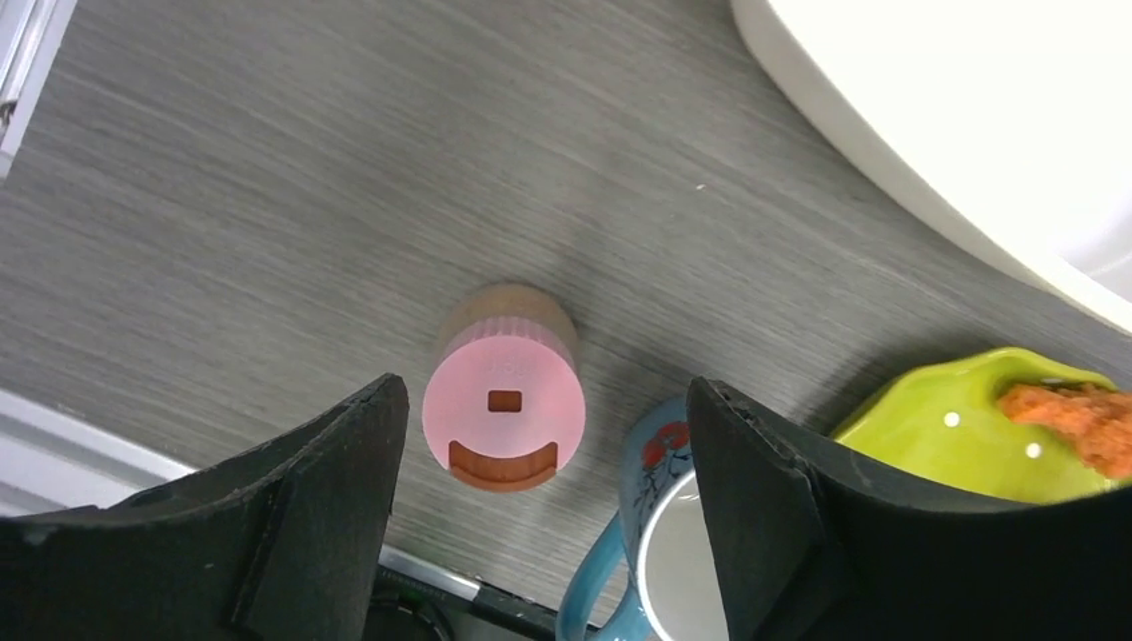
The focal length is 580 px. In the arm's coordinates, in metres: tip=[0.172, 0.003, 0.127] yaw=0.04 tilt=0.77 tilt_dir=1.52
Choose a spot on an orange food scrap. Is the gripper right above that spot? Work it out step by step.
Orange food scrap: pixel (1087, 413)
Where the gripper would land: (550, 381)
Gap right in the picture ≈ 0.248 m
Gap up in the picture ≈ -0.035 m
Picture right, in the arm's axes = (cos(yaw), sin(yaw)) = (cos(0.04), sin(0.04)) = (0.999, 0.040)
Picture up, in the arm's axes = (-sin(yaw), cos(yaw)) = (-0.040, 0.999)
Move = gap right * picture right + gap up * picture up = 0.248 * (0.999, 0.040) + (-0.035) * (-0.040, 0.999) = (0.249, -0.025) m
Target = tip + move = (0.172, 0.003) + (0.249, -0.025) = (0.421, -0.022) m
Distance to move = sqrt(0.249^2 + (-0.025)^2) = 0.250 m
Lined up (within 0.02 m)? 0.250 >= 0.02, so no
